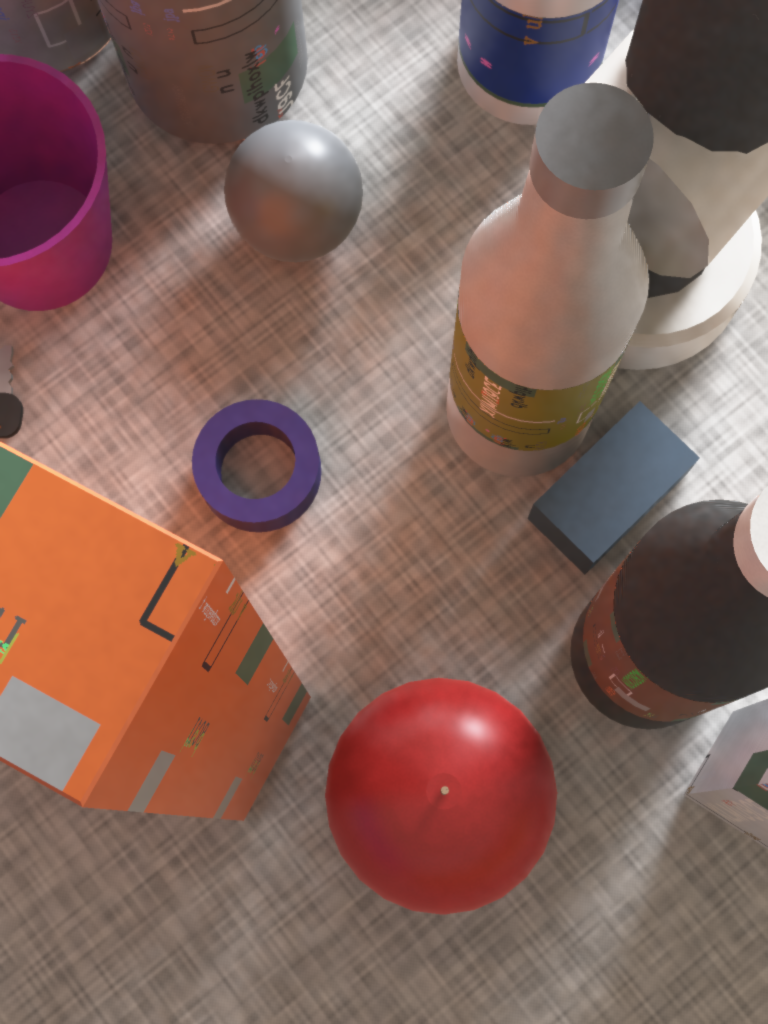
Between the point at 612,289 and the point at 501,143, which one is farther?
the point at 501,143

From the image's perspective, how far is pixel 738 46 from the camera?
37.9cm

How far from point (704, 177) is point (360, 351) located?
191 mm

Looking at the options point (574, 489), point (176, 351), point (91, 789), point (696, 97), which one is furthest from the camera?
point (176, 351)

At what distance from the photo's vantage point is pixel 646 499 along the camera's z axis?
0.543 m

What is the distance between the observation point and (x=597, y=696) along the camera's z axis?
1.737ft

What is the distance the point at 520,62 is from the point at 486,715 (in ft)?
0.865

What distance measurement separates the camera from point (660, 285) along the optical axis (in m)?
0.541

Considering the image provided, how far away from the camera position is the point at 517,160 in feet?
1.984

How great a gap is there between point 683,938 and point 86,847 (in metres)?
0.232

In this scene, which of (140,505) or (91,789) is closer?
(91,789)

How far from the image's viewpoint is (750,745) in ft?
1.563

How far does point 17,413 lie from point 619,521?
0.819 feet

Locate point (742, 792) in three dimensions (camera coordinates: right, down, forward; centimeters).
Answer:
(11.8, 9.2, 45.9)

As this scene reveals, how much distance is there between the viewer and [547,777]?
19.29 inches

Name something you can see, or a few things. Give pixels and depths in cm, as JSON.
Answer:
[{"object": "bottle", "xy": [552, 288], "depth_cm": 40.8}, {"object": "ball", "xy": [293, 191], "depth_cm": 54.4}]

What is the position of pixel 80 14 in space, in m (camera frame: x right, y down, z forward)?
(-0.127, -0.208, 0.583)

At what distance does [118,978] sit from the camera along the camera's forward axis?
20.87 inches
